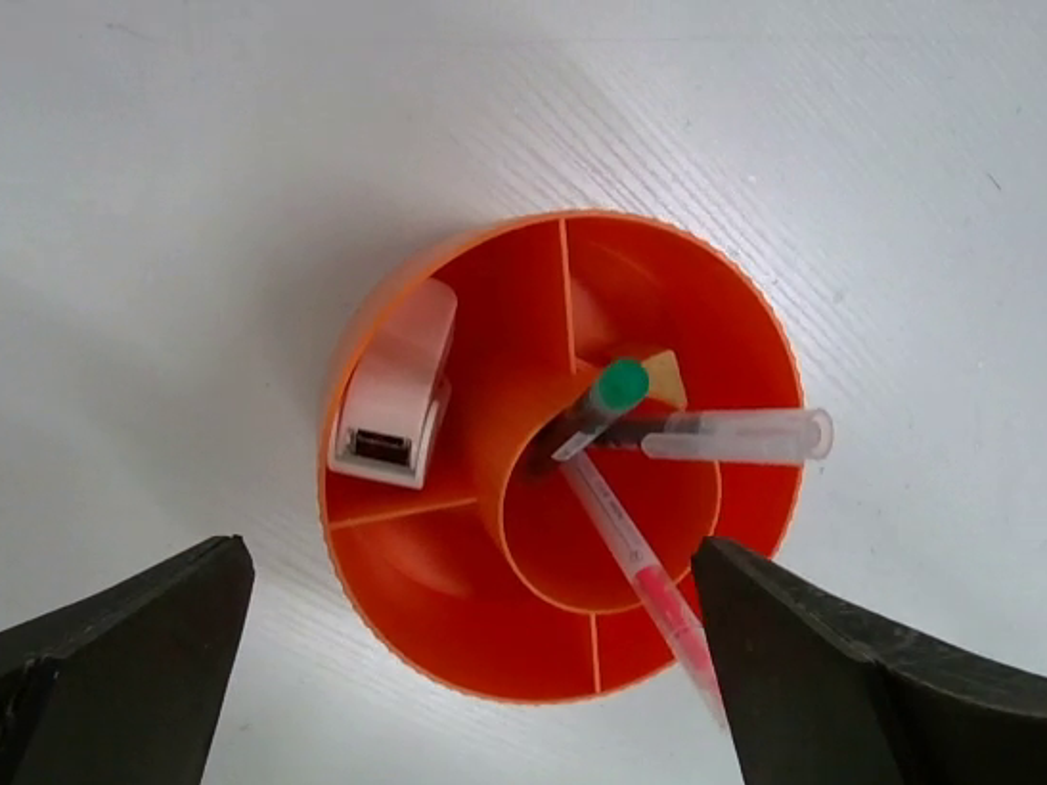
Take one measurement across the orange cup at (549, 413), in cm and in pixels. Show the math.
Actual size ≈ 14.4 cm
Opposite edges: (419, 666), (649, 220)
Size in pixels = √((649 - 419)² + (666 - 220)²) = 502 px
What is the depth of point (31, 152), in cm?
23.9
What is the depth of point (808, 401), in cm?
33.6
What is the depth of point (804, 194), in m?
0.308
